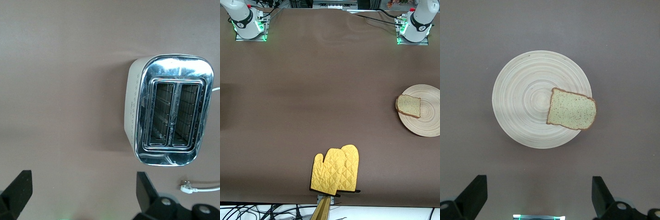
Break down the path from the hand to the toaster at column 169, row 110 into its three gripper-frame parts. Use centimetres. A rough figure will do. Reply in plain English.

To get to the toaster at column 169, row 110: 17 cm right, 3 cm up and 23 cm forward.

